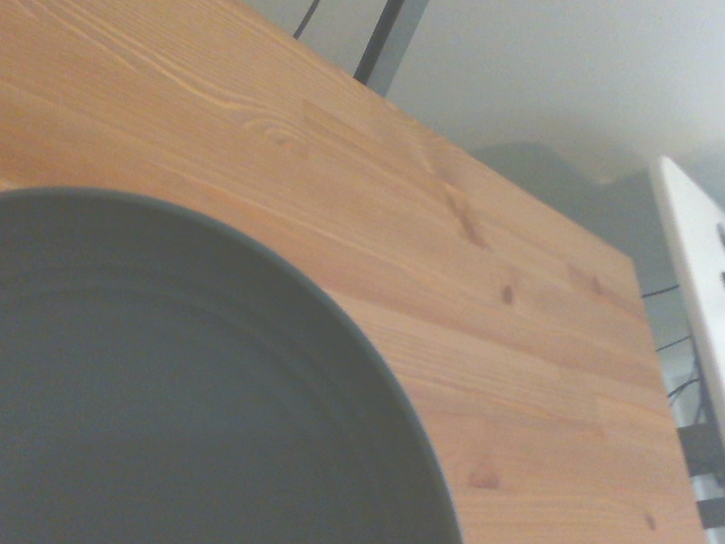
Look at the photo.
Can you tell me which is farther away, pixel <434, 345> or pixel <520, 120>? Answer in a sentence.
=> Pixel <520, 120> is the more distant one.
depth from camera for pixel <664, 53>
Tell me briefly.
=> 1.008 meters or so.
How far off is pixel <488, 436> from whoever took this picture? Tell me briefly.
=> Roughly 0.528 meters from the viewpoint.
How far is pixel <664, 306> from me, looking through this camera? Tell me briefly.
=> 1.704 meters from the camera.
